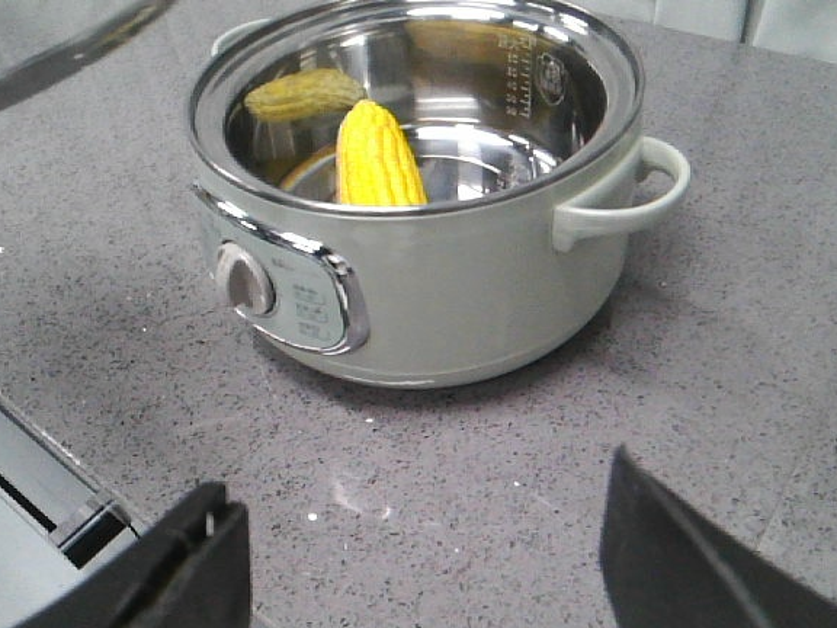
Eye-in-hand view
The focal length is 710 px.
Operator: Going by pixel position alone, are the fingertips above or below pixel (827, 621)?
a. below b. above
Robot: b
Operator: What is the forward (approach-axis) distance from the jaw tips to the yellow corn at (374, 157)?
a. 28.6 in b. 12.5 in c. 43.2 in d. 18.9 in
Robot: b
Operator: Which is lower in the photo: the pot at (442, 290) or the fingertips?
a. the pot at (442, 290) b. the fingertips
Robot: b
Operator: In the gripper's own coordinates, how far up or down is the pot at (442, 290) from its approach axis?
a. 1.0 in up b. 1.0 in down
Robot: b
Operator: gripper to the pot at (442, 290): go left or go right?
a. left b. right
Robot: b
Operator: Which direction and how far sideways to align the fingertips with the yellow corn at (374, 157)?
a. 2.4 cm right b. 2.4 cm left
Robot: b
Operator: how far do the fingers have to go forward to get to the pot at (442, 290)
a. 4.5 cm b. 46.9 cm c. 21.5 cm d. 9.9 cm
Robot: c
